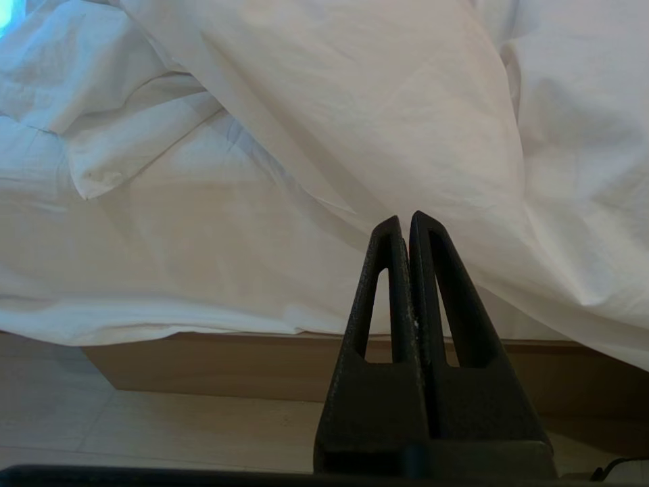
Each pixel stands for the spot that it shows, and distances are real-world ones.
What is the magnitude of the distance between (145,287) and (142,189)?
0.157 m

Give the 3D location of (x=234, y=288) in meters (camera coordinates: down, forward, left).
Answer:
(0.058, 0.571, 0.112)

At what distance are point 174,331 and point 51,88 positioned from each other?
332 millimetres

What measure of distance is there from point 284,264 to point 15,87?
0.400m

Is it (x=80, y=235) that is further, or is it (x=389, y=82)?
(x=80, y=235)

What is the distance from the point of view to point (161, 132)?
0.493 m

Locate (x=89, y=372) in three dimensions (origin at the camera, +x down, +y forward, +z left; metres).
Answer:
(0.280, 0.992, 0.506)

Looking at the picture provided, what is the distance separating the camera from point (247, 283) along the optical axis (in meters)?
0.560

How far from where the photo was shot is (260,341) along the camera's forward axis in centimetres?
67.8

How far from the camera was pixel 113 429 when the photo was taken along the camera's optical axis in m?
0.888

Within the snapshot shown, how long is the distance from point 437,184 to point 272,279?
0.902 feet

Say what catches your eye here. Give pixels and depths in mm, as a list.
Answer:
- pale floor (70, 433): 902 mm

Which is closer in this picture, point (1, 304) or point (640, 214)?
point (640, 214)

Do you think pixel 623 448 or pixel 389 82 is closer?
pixel 389 82

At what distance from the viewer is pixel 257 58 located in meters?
0.347

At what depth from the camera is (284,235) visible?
1.625 ft

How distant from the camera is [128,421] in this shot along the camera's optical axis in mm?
892

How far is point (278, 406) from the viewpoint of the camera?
84.1 cm
